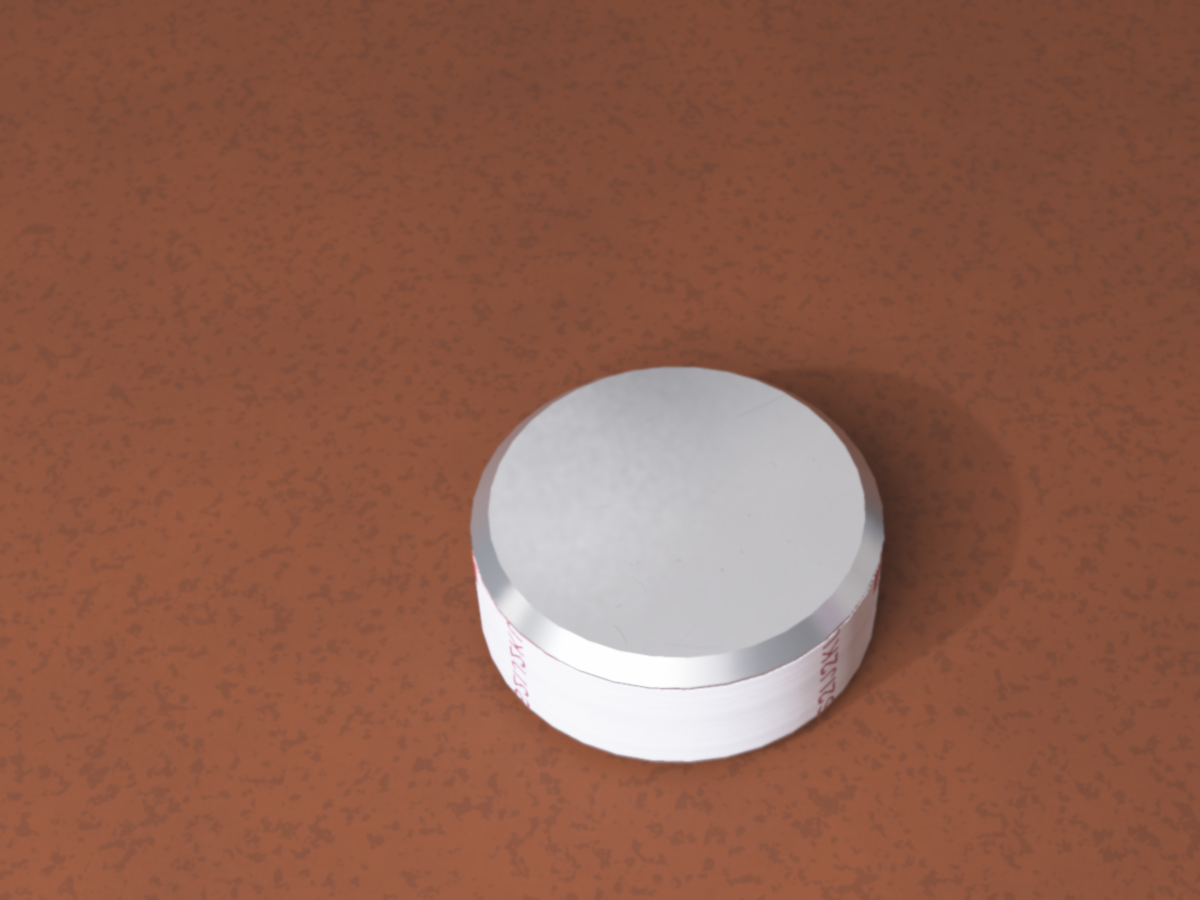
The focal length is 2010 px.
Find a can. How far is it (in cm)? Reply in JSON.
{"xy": [677, 562], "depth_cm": 40.1}
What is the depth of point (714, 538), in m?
0.404
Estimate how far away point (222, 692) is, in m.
0.427
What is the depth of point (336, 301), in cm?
50.3
